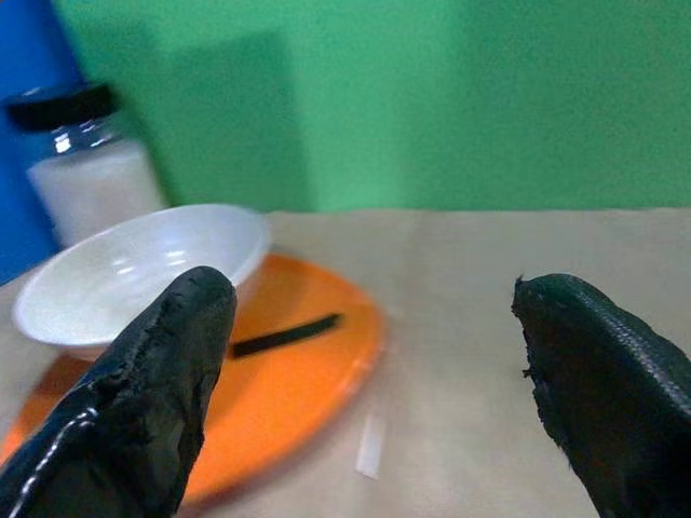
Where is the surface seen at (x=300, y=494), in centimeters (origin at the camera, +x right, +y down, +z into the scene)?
(-2.1, 11.4, 20.6)

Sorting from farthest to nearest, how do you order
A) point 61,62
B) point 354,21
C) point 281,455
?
point 61,62
point 354,21
point 281,455

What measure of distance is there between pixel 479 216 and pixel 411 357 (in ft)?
0.65

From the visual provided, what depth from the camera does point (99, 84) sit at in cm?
39.3

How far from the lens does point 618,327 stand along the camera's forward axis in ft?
0.23

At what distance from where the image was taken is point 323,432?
232 mm

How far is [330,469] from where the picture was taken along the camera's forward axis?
0.21 metres

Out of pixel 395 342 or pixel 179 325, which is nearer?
pixel 179 325

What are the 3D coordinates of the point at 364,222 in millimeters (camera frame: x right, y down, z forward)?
(19, -31, 437)

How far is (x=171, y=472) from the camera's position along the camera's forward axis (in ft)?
0.22

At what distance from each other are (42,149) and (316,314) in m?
0.30

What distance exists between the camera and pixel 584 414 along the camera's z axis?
0.08 metres

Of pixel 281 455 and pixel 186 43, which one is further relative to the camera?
pixel 186 43

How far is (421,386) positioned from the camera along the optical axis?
0.818 feet

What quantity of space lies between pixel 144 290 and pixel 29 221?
195mm

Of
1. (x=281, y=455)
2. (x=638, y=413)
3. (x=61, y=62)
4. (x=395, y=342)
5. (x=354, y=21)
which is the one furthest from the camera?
(x=61, y=62)

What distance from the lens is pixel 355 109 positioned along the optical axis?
0.41 meters

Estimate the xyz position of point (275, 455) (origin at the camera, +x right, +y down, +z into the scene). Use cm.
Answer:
(-3.4, 9.9, 21.4)

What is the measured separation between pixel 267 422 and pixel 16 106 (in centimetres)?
34.6

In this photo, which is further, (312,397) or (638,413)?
(312,397)

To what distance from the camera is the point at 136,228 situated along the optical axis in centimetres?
34.3

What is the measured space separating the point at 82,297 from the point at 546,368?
0.999 feet
